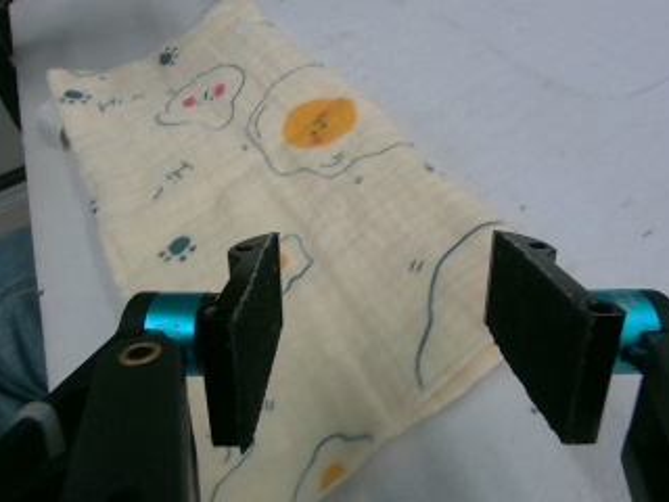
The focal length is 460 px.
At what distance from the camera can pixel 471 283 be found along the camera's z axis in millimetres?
158

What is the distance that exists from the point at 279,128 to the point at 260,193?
0.127 feet

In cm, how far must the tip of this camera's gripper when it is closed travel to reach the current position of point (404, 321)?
5.5

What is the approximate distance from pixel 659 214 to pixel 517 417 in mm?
97

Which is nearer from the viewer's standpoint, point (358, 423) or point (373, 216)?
point (358, 423)

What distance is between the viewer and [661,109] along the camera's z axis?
0.197 meters

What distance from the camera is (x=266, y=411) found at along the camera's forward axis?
154mm

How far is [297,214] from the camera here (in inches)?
8.02

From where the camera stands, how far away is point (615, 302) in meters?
0.075

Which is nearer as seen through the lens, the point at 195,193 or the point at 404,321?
the point at 404,321

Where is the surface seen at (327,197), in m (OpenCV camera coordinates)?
(-0.003, -0.024, 0.201)

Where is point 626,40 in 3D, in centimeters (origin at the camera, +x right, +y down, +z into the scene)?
(14.9, -10.7, 22.8)

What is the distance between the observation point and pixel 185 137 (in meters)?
0.257

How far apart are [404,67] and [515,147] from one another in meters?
0.086

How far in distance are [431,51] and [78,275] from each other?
21.9 centimetres

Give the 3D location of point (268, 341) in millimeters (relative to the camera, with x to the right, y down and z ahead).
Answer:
(-14, 19, 94)

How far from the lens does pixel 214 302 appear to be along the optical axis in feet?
0.259

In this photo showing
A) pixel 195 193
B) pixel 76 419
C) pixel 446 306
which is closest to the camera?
pixel 76 419

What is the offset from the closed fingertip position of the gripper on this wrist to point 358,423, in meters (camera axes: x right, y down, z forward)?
(-0.002, 0.049, 0.033)

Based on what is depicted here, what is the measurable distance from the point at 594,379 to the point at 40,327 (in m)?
0.351

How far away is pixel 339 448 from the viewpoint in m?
0.142

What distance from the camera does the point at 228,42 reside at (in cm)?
27.5

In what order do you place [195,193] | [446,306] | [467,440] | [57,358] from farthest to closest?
[195,193] > [57,358] > [446,306] > [467,440]

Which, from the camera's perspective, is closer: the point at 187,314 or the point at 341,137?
the point at 187,314

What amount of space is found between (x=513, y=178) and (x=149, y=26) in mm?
309

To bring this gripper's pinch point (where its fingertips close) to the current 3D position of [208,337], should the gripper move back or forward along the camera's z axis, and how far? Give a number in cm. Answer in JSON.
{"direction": "back", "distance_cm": 4.0}

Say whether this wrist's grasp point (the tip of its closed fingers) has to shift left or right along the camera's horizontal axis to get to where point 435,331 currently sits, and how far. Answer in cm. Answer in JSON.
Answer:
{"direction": "right", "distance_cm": 2.5}
